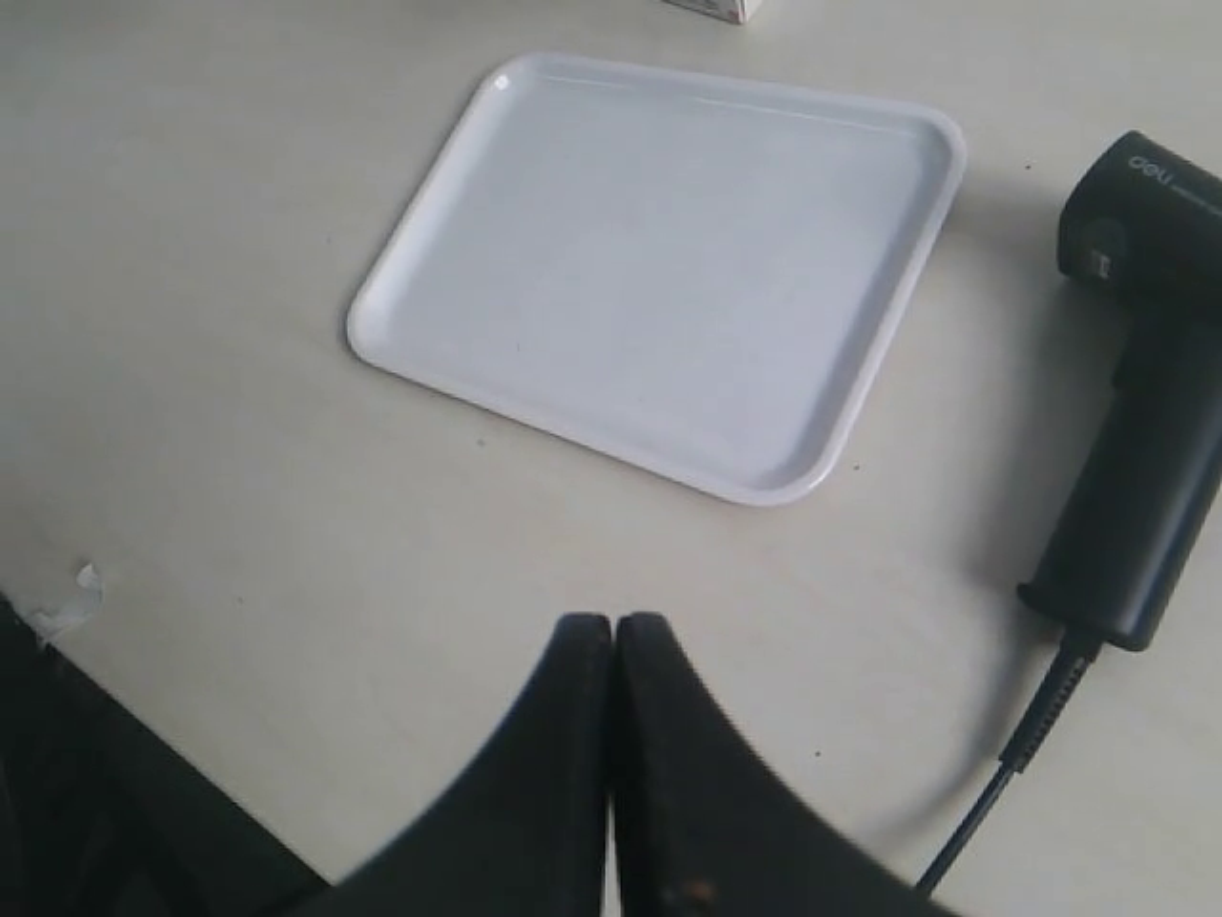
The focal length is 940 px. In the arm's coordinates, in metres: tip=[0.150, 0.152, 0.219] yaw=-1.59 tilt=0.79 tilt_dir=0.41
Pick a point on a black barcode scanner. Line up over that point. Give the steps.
Black barcode scanner: at (1142, 214)
Going straight down, the gripper lands at: (861, 737)
Offset right in the image ≈ 0.104 m
Offset up in the image ≈ 0.157 m
Image right, in the arm's axes = (cos(yaw), sin(yaw)) = (cos(-1.59), sin(-1.59)) = (-0.019, -1.000)
Image up, in the arm's axes = (-sin(yaw), cos(yaw)) = (1.000, -0.019)
Move = offset right × image right + offset up × image up = 0.104 × (-0.019, -1.000) + 0.157 × (1.000, -0.019) = (0.155, -0.107) m
New position = tip + move = (0.150, 0.152) + (0.155, -0.107) = (0.305, 0.045) m
Length of the move = √(0.155² + (-0.107)²) = 0.188 m
Lined up before the move (within 0.02 m)? 0.188 ≥ 0.02, so no
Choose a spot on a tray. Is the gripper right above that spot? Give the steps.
Tray: at (655, 266)
Going straight down, the gripper lands at: (861, 737)
Offset right in the image ≈ -0.079 m
Offset up in the image ≈ 0.208 m
Image right, in the arm's axes = (cos(yaw), sin(yaw)) = (cos(-1.59), sin(-1.59)) = (-0.019, -1.000)
Image up, in the arm's axes = (-sin(yaw), cos(yaw)) = (1.000, -0.019)
Move = offset right × image right + offset up × image up = -0.079 × (-0.019, -1.000) + 0.208 × (1.000, -0.019) = (0.210, 0.075) m
New position = tip + move = (0.150, 0.152) + (0.210, 0.075) = (0.360, 0.227) m
Length of the move = √(0.210² + 0.075²) = 0.223 m
Lined up (within 0.02 m)? 0.223 ≥ 0.02, so no
